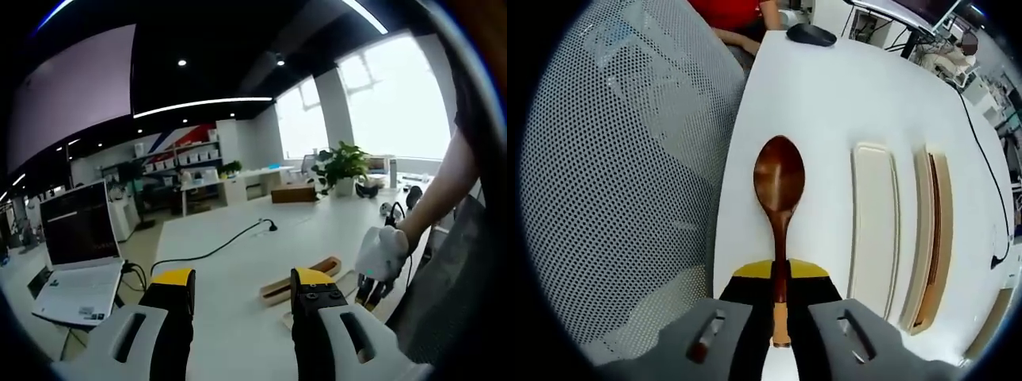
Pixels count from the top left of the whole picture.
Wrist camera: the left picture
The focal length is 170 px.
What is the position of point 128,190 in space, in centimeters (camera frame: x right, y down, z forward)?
(-327.1, -5.1, 375.6)

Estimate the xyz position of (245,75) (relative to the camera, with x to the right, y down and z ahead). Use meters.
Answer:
(-0.066, -2.675, 3.172)

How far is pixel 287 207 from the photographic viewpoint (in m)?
1.02

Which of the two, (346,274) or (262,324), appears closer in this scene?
(262,324)

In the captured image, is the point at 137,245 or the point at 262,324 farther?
the point at 137,245

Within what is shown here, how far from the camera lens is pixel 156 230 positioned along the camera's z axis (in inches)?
138.85

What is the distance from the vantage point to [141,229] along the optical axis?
3751mm

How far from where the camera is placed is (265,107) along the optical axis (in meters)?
5.30

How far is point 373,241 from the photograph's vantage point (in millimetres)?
171

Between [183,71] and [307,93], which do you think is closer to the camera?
[183,71]

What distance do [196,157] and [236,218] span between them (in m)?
5.33

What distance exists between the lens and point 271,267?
48.1 cm

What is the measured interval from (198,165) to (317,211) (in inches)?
218.90

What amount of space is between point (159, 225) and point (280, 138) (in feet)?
14.15

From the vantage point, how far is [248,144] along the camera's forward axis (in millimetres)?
6255

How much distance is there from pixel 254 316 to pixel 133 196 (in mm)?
5300

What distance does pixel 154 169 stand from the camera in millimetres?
5556
